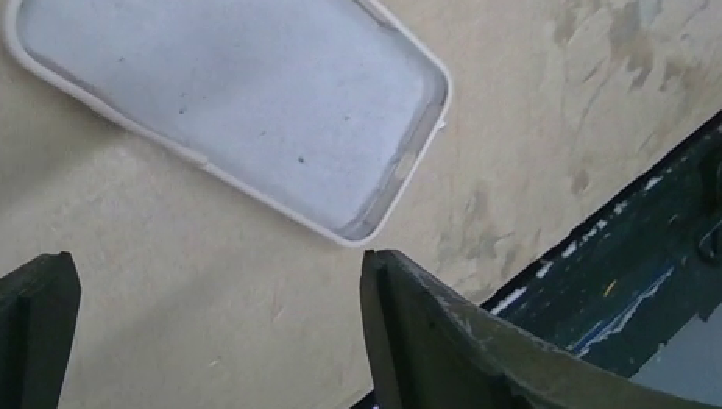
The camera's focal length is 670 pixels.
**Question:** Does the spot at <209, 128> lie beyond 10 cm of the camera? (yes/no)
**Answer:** yes

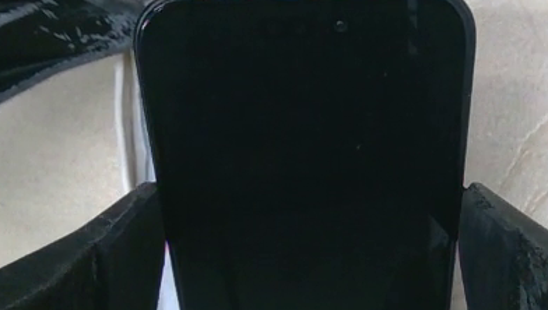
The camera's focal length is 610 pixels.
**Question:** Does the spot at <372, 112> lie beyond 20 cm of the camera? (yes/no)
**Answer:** no

